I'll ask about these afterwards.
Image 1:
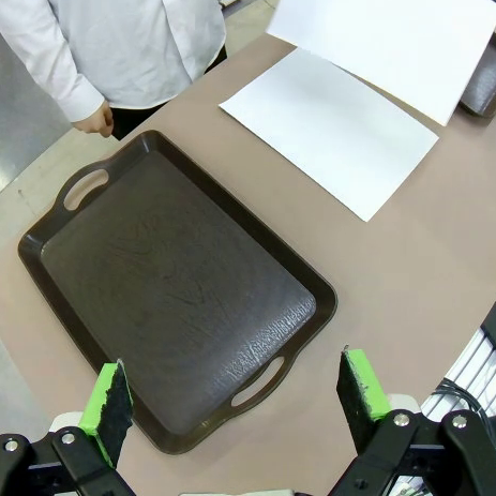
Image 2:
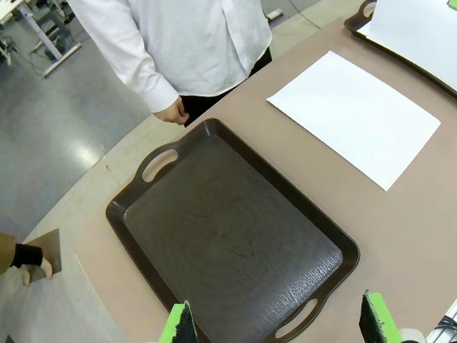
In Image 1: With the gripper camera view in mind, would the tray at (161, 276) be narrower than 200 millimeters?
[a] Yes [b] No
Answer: [b]
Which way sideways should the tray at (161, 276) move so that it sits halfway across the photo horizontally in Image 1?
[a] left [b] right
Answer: [b]
